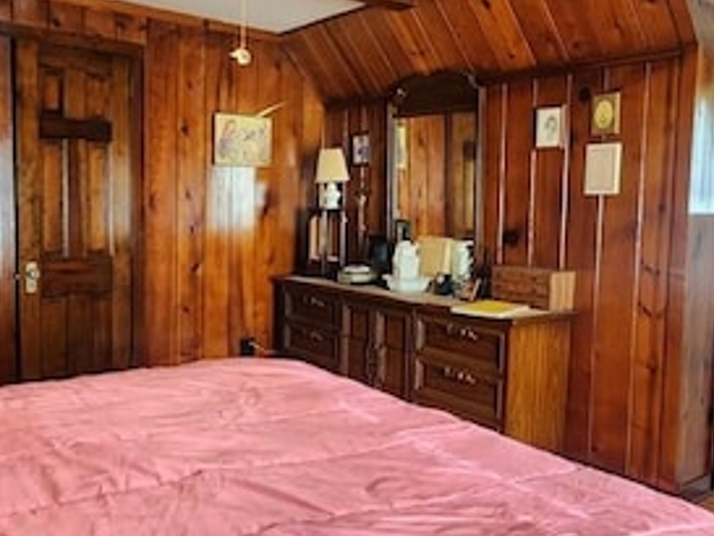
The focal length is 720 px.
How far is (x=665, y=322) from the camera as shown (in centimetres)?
339

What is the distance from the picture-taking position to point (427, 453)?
1.63m

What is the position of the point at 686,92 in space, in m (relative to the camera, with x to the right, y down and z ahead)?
(1.43, -0.77, 3.26)

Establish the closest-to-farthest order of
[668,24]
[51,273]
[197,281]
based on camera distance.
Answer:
[668,24] < [51,273] < [197,281]

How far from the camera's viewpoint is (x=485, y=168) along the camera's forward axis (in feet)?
13.3

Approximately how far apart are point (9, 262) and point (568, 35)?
301 cm

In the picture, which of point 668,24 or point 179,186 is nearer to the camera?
point 668,24

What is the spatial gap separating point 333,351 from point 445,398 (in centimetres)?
91

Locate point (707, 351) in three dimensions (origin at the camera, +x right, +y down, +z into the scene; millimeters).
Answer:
(1650, 398, 3544)

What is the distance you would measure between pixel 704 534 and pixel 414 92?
3.38 meters

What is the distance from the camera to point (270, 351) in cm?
481

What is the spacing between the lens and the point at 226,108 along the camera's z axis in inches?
175

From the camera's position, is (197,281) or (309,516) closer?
(309,516)

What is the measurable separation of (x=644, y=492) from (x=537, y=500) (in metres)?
0.21

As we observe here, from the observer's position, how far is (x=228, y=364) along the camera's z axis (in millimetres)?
2363

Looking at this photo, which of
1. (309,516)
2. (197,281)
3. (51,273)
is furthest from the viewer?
(197,281)

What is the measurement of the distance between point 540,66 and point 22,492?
322 centimetres

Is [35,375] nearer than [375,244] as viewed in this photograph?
Yes

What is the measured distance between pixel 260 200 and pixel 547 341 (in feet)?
6.80

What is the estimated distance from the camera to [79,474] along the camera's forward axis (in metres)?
1.41

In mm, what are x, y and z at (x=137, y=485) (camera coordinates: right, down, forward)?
(-438, 429, 1388)

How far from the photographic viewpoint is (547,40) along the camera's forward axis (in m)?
3.57

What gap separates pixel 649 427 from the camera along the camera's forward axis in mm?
3449
